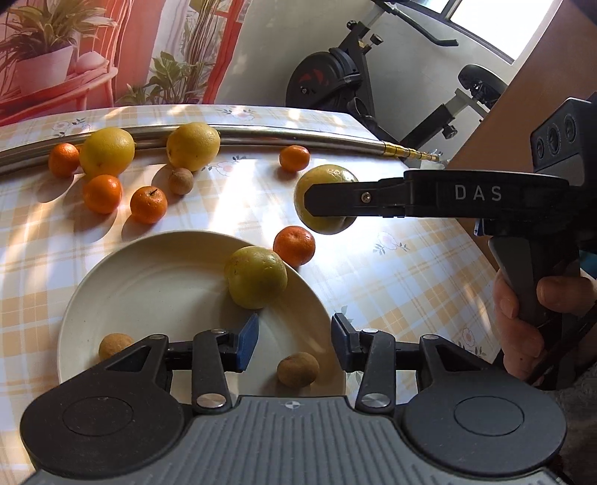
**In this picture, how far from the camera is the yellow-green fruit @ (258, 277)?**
18.8 centimetres.

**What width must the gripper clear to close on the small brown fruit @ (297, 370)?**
3.0 centimetres.

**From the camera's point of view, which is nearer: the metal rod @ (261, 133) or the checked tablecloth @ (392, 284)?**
The checked tablecloth.

